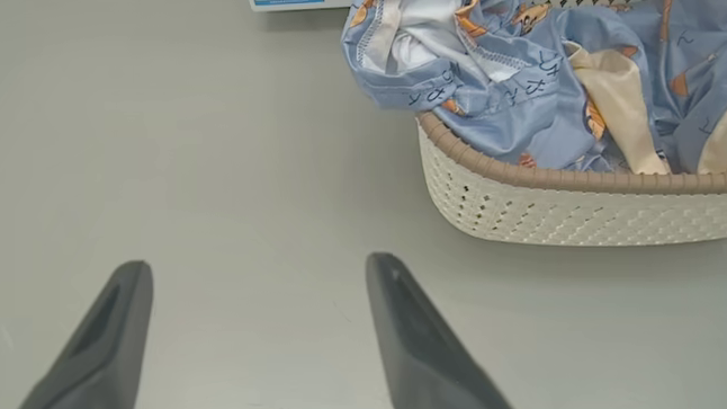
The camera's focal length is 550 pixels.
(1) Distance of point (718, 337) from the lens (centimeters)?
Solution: The camera is 42.1 cm from point (718, 337).
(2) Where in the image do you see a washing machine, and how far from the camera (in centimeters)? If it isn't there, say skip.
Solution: skip
